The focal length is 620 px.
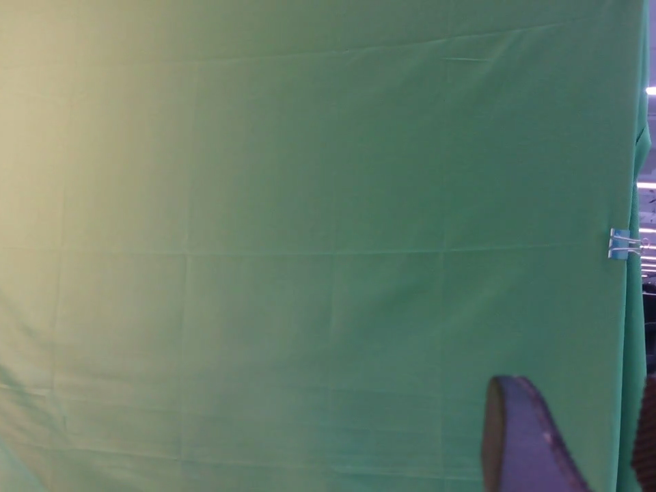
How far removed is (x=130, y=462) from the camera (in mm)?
760

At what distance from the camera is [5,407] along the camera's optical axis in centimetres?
82.4

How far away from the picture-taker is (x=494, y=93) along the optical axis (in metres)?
0.670

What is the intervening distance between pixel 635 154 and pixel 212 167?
478mm

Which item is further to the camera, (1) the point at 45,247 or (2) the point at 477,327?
(1) the point at 45,247

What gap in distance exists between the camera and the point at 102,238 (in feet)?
2.627

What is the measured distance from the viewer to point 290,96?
741mm

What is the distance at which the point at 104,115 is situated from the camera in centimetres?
81.6

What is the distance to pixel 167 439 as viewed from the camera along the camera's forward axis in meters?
0.748

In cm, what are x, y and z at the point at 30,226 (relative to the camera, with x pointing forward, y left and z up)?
(83.3, 38.5, 2.5)

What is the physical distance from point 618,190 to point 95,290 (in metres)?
0.623

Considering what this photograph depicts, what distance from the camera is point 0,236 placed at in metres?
0.845

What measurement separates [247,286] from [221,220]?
0.288 ft

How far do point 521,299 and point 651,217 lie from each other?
189.81 inches

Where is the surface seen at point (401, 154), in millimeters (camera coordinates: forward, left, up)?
(696, -83, 103)

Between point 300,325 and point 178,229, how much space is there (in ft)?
0.643

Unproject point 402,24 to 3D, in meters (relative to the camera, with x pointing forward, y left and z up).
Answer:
(0.707, -0.085, 0.251)

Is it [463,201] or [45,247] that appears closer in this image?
[463,201]

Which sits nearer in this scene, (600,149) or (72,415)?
(600,149)

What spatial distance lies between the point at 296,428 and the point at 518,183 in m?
0.366

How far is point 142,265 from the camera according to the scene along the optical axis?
2.559 feet
